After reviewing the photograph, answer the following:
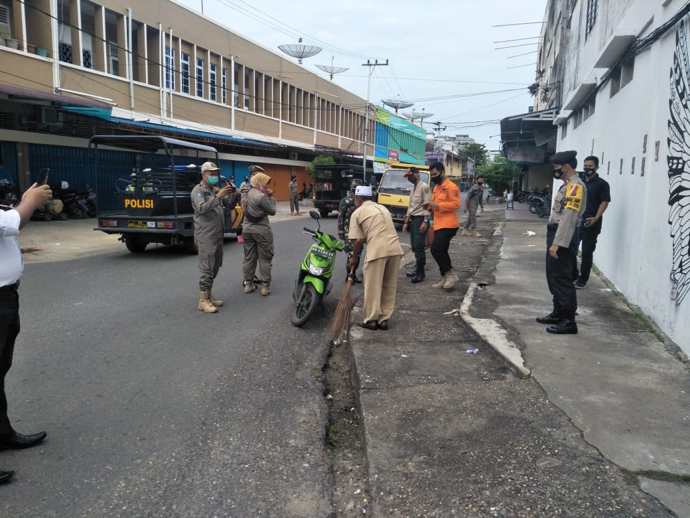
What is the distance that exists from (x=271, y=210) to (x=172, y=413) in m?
3.92

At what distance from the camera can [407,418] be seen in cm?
358

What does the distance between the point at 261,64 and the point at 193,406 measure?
30695mm

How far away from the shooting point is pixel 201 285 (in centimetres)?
651

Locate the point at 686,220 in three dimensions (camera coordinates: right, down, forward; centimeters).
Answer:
(304, -35, 462)

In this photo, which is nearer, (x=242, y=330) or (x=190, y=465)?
(x=190, y=465)

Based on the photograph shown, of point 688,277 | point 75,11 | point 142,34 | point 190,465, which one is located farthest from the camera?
point 142,34

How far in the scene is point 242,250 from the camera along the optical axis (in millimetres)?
11938

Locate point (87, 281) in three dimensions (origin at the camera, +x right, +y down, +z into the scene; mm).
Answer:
(-4030, 348, 8141)

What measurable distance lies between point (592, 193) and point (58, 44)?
17.8m

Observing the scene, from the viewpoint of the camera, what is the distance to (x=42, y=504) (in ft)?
8.84

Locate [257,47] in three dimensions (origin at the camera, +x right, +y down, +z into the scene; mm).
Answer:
(-5216, -12538, 30812)

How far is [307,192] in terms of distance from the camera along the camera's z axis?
3784 centimetres

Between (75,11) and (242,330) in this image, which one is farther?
(75,11)

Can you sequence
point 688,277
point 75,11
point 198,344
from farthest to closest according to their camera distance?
point 75,11 > point 198,344 > point 688,277

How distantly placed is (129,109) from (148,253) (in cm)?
1201

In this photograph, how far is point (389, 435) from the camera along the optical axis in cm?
336

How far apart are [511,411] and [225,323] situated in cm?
354

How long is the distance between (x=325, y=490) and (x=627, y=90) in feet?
23.0

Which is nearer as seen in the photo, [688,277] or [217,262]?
[688,277]

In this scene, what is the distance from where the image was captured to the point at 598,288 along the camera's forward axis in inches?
293

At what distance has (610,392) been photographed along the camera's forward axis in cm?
384

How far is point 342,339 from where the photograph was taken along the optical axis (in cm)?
572
